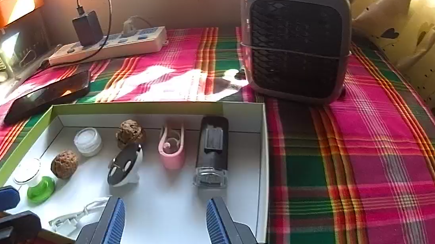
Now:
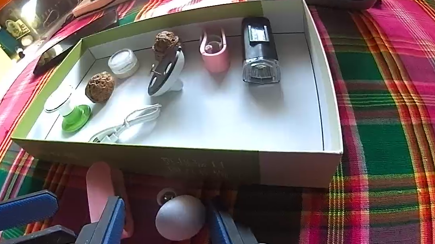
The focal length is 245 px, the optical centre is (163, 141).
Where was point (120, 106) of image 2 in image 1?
[81, 188]
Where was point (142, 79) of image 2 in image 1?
[104, 161]
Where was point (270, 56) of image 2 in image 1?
[220, 165]
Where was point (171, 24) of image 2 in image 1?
[137, 111]
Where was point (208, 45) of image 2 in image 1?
[166, 142]
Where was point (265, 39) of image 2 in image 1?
[219, 146]
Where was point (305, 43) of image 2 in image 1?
[258, 146]
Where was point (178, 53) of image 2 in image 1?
[137, 152]
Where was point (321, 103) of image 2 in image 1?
[259, 213]
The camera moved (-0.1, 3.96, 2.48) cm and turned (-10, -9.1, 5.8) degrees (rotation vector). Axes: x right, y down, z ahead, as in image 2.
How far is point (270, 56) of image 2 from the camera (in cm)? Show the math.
Match in image 1: (220, 165)
Lens distortion: too large to triangulate
Depth by eye: about 14.8 cm
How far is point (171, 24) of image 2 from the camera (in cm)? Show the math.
Match in image 1: (137, 111)
Lens distortion: too large to triangulate
Depth by eye: about 21.5 cm
